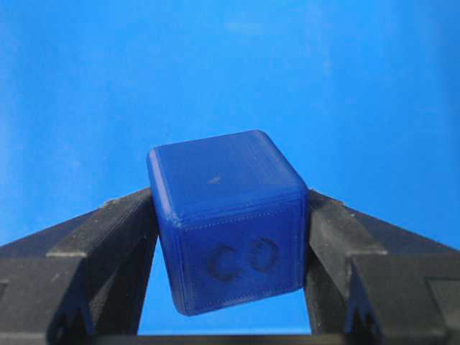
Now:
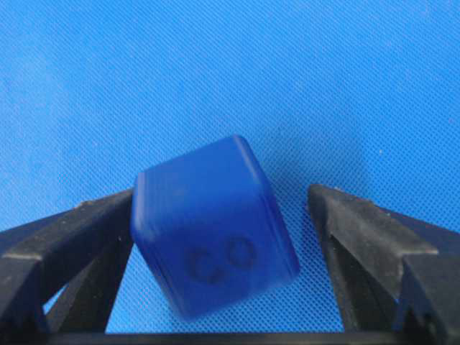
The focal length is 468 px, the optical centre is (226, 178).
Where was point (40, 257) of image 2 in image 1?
on the gripper
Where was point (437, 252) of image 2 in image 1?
on the gripper
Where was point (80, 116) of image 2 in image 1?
[121, 78]
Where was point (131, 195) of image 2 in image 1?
on the gripper
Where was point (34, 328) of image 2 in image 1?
on the gripper
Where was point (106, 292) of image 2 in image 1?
on the gripper
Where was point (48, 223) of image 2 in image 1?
on the gripper
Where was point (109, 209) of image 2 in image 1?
on the gripper
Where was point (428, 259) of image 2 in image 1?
on the gripper
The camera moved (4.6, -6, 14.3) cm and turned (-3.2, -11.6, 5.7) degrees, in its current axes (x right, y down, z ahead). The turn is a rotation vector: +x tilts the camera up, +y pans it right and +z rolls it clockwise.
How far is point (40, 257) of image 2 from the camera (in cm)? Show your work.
Match in image 1: it moves with the camera, so can't triangulate
Depth ≈ 9.0 cm
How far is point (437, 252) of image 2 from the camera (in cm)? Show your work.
Match in image 1: it moves with the camera, so can't triangulate
Depth ≈ 9.3 cm
